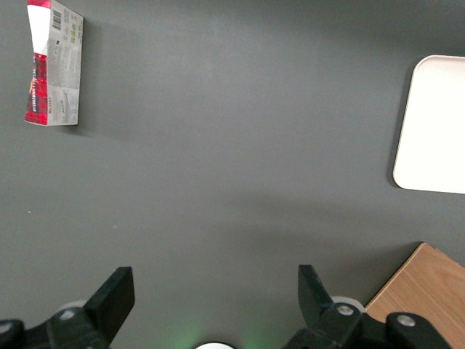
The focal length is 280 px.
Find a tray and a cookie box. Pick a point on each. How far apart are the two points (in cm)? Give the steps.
Tray: at (436, 123), depth ≈ 57.1 cm
Cookie box: at (54, 65), depth ≈ 50.1 cm
Gap in the image plane ≈ 74.0 cm
Depth gap = 57.1 - 50.1 = 7.0 cm
Distance = sqrt(gap in the image plane^2 + depth gap^2) = sqrt(74.0^2 + 7.0^2) = 74.3 cm
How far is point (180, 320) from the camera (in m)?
0.690
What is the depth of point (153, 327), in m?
0.698
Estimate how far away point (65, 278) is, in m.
0.679
